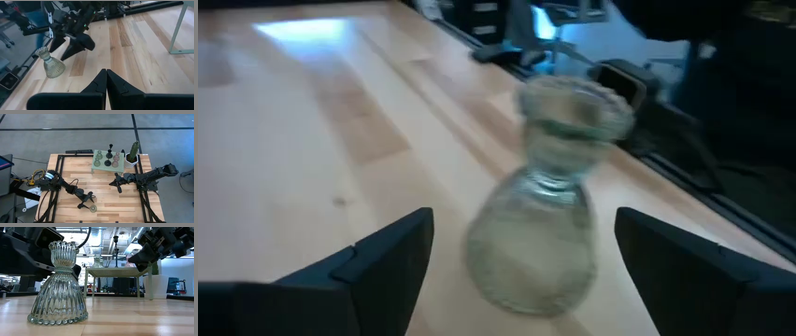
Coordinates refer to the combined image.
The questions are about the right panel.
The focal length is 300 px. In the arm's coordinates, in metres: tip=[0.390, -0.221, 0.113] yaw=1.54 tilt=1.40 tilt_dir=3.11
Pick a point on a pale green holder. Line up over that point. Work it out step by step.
Pale green holder: pixel (545, 201)
Where the gripper would land: (522, 321)
Gap right in the image ≈ 0.009 m
Gap up in the image ≈ 0.019 m
Image right, in the arm's axes = (cos(yaw), sin(yaw)) = (cos(1.54), sin(1.54)) = (0.031, 1.000)
Image up, in the arm's axes = (-sin(yaw), cos(yaw)) = (-1.000, 0.031)
Move = gap right · image right + gap up · image up = 0.009 · (0.031, 1.000) + 0.019 · (-1.000, 0.031) = (-0.019, 0.010) m
Goal = tip + move = (0.390, -0.221) + (-0.019, 0.010) = (0.371, -0.211) m
Length of the move = √((-0.019)² + 0.010²) = 0.021 m
Lined up before the move (within 0.02 m)? 0.021 ≥ 0.02, so no
